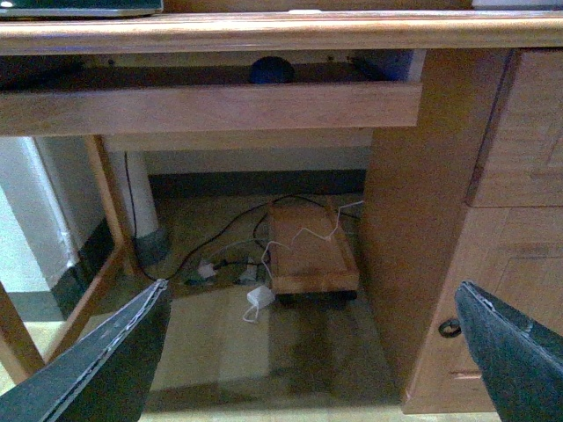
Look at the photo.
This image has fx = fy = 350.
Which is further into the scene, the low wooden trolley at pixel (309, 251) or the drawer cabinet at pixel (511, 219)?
the low wooden trolley
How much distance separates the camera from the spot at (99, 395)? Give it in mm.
68 millimetres
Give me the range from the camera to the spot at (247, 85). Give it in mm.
374 millimetres
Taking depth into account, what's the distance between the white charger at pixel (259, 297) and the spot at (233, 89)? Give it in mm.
783 millimetres
